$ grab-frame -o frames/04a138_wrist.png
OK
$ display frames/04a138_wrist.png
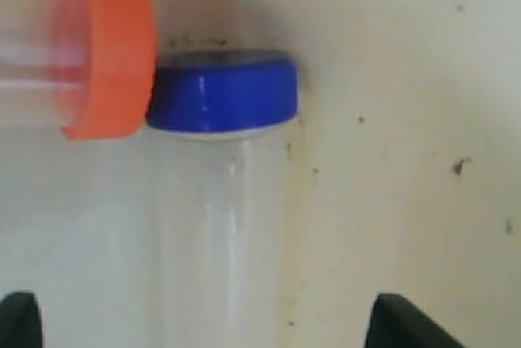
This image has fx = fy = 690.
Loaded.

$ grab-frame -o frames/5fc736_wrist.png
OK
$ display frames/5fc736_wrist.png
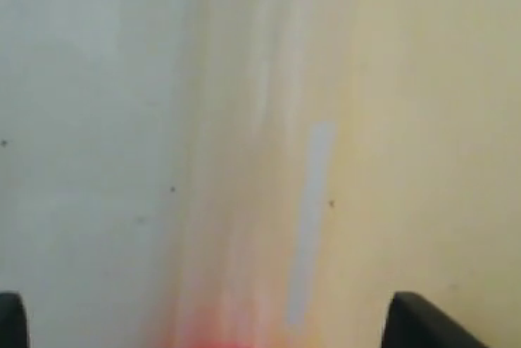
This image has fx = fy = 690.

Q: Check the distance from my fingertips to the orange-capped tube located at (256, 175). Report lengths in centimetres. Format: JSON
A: {"result_cm": 5.1}
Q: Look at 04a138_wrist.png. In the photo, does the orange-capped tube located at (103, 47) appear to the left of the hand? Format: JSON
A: {"result": true}
